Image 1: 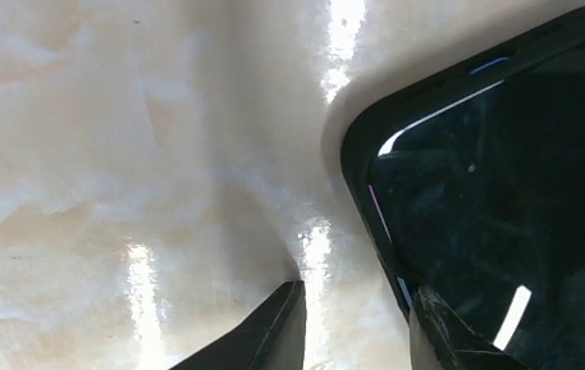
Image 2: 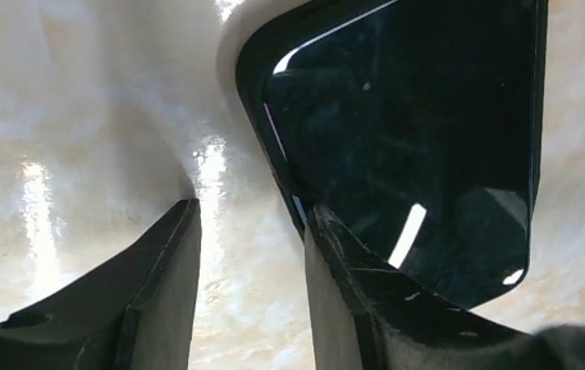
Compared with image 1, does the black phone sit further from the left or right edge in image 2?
Right.

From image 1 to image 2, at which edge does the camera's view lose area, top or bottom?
Top.

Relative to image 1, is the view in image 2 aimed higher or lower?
Lower.

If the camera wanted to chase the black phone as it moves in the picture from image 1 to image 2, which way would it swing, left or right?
Left.

